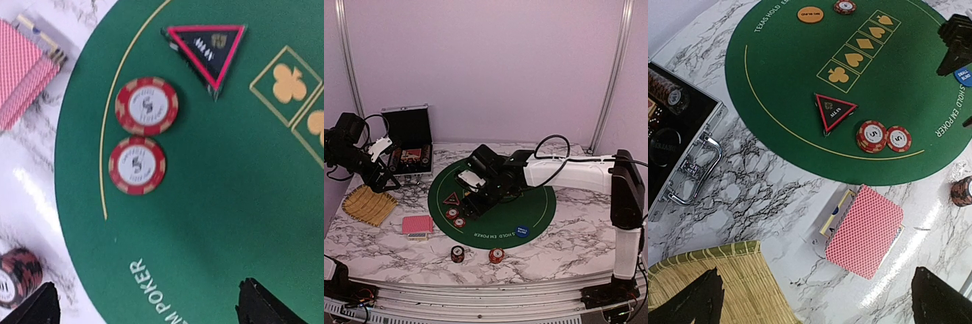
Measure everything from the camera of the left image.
The dark triangular marker at pixel (208, 47) is located 164 mm from the end effector's fingertips.
